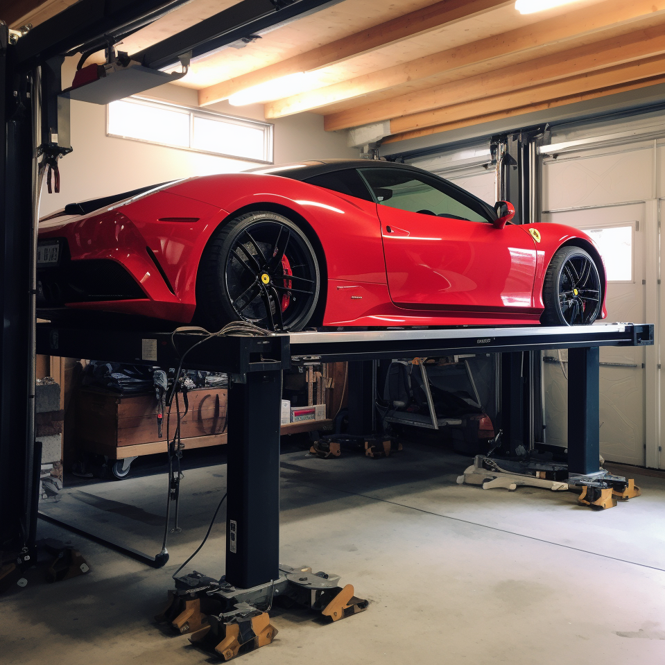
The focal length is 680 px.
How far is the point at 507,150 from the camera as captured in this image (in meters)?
7.10

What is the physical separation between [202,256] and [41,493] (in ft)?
9.99

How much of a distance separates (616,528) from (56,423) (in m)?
4.13

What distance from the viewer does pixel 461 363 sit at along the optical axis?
7.21 metres

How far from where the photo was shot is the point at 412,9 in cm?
493

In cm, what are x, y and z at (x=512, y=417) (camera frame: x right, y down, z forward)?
(169, 80, 634)

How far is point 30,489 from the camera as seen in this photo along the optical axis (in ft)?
11.8

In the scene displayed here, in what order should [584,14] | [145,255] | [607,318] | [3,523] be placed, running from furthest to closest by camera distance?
[607,318] → [584,14] → [3,523] → [145,255]

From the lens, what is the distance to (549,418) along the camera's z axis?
6.95 m

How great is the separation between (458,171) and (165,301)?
18.5 feet

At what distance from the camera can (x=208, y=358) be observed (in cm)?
280

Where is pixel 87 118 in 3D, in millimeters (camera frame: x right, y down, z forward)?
(-2200, -1915, 6097)

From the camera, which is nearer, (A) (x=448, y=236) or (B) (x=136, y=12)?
(B) (x=136, y=12)

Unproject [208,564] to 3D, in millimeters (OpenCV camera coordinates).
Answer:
(-663, 1241, 3616)

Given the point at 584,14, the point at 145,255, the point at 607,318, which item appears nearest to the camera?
the point at 145,255

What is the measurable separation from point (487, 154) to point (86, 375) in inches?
187

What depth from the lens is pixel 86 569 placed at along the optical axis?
350cm

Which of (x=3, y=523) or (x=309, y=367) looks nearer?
(x=3, y=523)

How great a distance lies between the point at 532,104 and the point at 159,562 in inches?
217

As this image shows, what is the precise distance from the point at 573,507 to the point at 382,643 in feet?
8.91

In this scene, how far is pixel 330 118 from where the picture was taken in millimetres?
8072

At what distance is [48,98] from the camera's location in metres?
3.60
